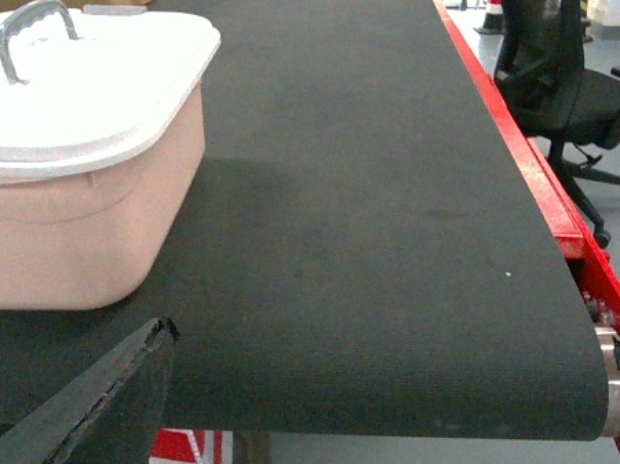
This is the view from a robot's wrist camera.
Q: Is it point (350, 215) or point (25, 76) that's farther from the camera?
A: Point (350, 215).
Q: Is it point (374, 77) or point (17, 245) that's farther from the camera?
A: Point (374, 77).
Q: Is it point (452, 289) or point (306, 10) that's farther from the camera?
A: Point (306, 10).
Q: What depth does the camera see point (274, 423) at?
A: Approx. 39.4 centimetres.
Q: Based on this photo, what's the distance between point (25, 76) and point (17, 245)?
A: Approx. 13.3 centimetres.
Q: Point (350, 215) and point (452, 289): distance?
A: Approx. 14.1 centimetres.
